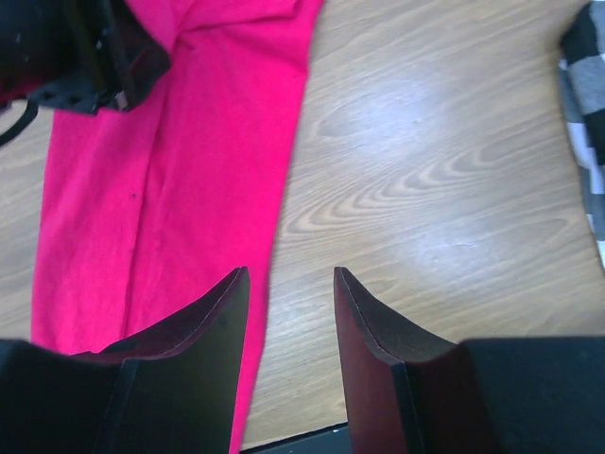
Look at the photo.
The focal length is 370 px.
Operator: sideways offset the red cloth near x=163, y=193 vs gripper
A rough figure will do.
Robot: With respect to the gripper tips, the lateral displacement of the red cloth is 12 cm to the left.
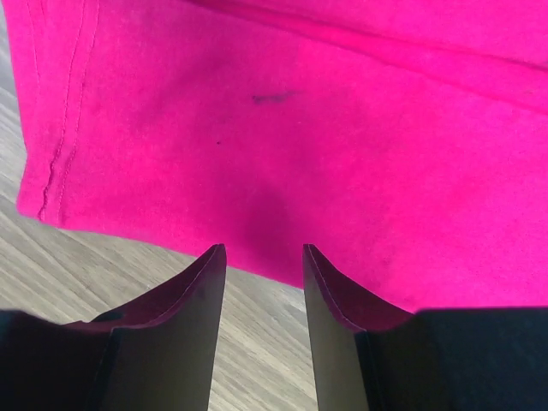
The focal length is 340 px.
Operator: sideways offset the red fabric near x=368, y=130 vs gripper
A rough figure will do.
Robot: With respect to the gripper tips, the lateral displacement of the red fabric is 5 cm to the right.
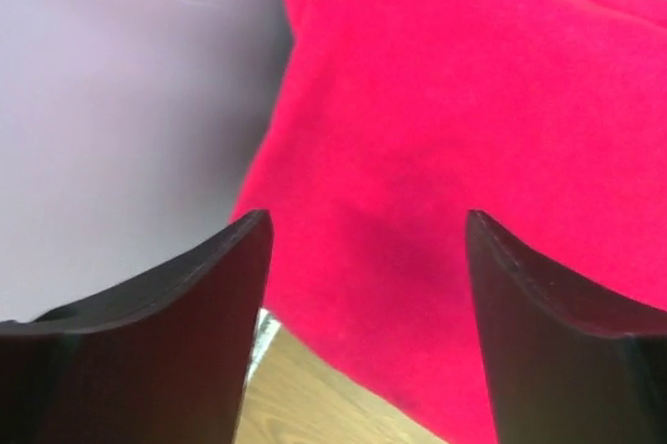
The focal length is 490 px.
Operator: sideways offset the red fabric near x=648, y=203 vs gripper
A rough figure will do.
Robot: With respect to the gripper tips, the lateral displacement of the red fabric near x=648, y=203 is 10 cm to the right.
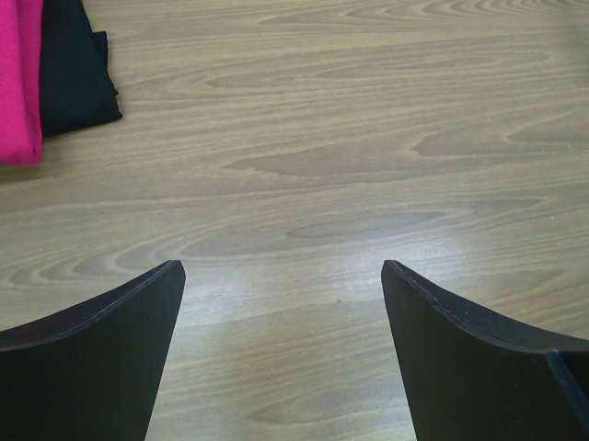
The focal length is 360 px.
Operator: sideways offset the red cloth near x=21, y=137 vs gripper
A rough figure will do.
Robot: With respect to the gripper tips, the lateral displacement of the red cloth is 21 cm to the left.
